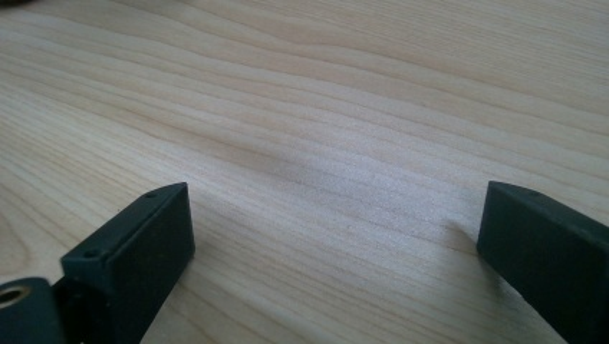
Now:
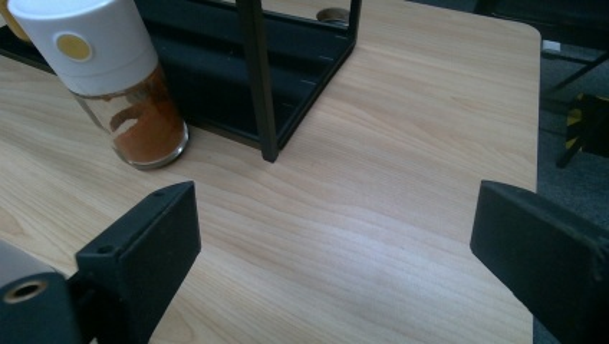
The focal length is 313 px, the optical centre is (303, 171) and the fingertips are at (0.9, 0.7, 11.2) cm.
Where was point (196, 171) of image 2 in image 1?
[74, 8]
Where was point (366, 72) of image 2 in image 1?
out of view
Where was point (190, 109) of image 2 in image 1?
out of view
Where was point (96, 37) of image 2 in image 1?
out of view
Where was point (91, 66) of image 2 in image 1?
out of view
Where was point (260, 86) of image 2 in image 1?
out of view
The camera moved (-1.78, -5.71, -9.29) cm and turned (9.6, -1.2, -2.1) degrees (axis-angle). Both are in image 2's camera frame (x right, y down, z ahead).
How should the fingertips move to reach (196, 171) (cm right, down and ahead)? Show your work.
In image 1: (74, 8)
Lens distortion: small
Without the rotation = (74, 8) rotated by (-9.6, 1.2, 2.1) degrees = (104, 64)
Shift in y = 64 - 171 = -107 px
Pixels from centre = 64 - 171 = -107 px
Depth = (focal length * move down - pixels from centre * move ahead) / shift = (313 * (-5.71) - (-107) * (-9.29)) / (-107) = (-1787.23 - 994.03) / (-107) = -2781.26 / (-107) = 26.0 cm
Right of the camera = (x - centre x) * depth / focal length = (196 - 303) * 26.0 / 313 = -8.9 cm
Down from the camera = (y - centre y) * depth / focal length = (171 - 171) * 26.0 / 313 = 0.0 cm
From the fingertips = (right, down, depth) - fingertips = (-8.9, 0.0, 26.0) - (0.9, 0.7, 11.2) = (-9.8, -0.7, 14.8) cm
Between the fingers? no
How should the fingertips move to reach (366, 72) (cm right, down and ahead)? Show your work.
In image 1: out of view, so can't triangulate
Estimated depth ~ 34.0 cm
Right of the camera ~ 6.9 cm
Down from the camera ~ -10.9 cm
From the fingertips = (right, down, depth) - fingertips = (6.9, -10.9, 34.0) - (0.9, 0.7, 11.2) = (6.0, -11.6, 22.8) cm
Between the fingers? no
